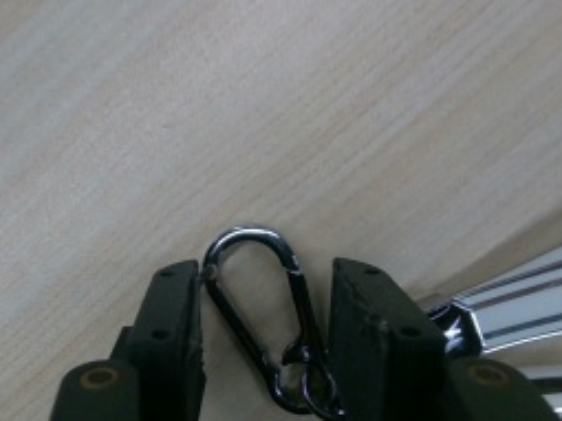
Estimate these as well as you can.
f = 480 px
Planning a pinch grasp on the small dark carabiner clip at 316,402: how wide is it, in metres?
0.019 metres
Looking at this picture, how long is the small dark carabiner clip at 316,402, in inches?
1.9 inches
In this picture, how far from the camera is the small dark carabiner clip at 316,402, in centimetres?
11.6 centimetres
